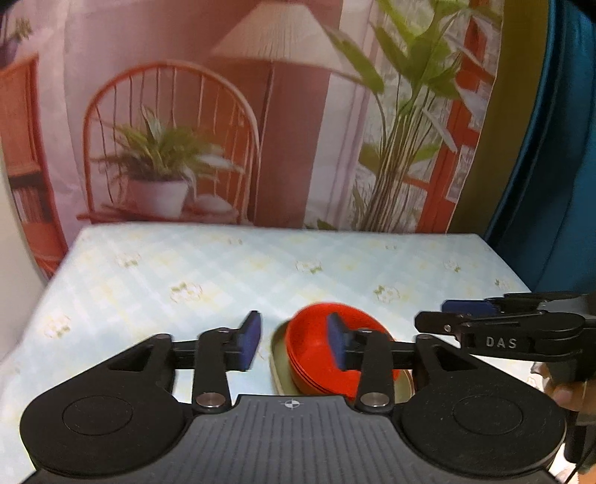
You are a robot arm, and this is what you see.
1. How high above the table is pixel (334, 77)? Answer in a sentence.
Relative to the table, the height of pixel (334, 77) is 30.2 centimeters.
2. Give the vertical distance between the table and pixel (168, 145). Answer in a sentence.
Pixel (168, 145) is 14.4 centimeters above the table.
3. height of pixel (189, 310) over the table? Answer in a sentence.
Measured up from the table, pixel (189, 310) is at 0.0 centimeters.
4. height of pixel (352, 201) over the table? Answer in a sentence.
Pixel (352, 201) is 4.0 centimeters above the table.
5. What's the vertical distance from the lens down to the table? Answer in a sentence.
The lens's height over the table is 28.4 centimeters.
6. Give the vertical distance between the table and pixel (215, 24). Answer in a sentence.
Measured up from the table, pixel (215, 24) is at 39.1 centimeters.
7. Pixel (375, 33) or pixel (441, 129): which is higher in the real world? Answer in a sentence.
The one that's higher is pixel (375, 33).
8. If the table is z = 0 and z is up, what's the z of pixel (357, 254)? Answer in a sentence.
Relative to the table, the height of pixel (357, 254) is 0.0 centimeters.
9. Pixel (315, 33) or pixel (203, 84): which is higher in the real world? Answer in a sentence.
Of pixel (315, 33) and pixel (203, 84), pixel (315, 33) is higher.
